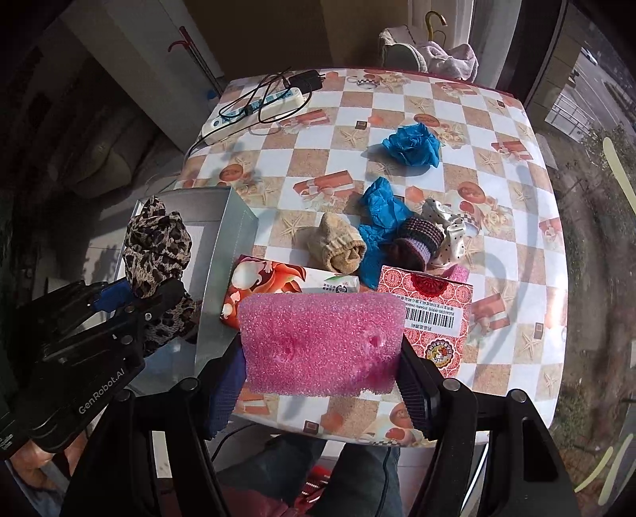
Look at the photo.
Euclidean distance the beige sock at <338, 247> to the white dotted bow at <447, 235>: 0.13 m.
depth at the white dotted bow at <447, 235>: 0.27 m.
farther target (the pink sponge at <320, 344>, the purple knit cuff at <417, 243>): The purple knit cuff.
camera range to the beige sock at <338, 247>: 0.28 m.
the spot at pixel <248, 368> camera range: 0.10 m.
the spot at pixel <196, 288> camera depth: 0.36 m.
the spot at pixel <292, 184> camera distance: 0.38 m.
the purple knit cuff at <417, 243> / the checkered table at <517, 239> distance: 0.20 m.
